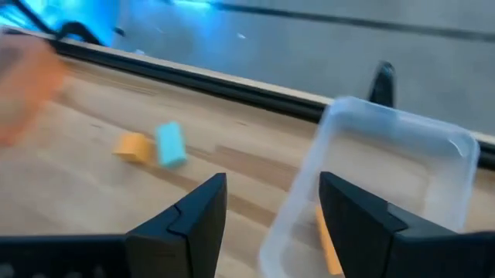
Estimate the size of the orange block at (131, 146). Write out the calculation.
Real size: about 4.2 cm
Edges: (117, 145), (150, 149)
Apparent size = sqrt((150 - 117)^2 + (149 - 145)^2) = 33 px
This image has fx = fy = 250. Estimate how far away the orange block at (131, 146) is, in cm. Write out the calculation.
Depth = focal length * real size / apparent size = 250 * 4.2 / 33 = 31.8 cm
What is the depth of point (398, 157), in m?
0.28
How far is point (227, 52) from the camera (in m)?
1.74
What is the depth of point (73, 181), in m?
0.35
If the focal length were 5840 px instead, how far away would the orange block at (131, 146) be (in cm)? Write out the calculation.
Depth = focal length * real size / apparent size = 5840 * 4.2 / 33 = 743.3 cm
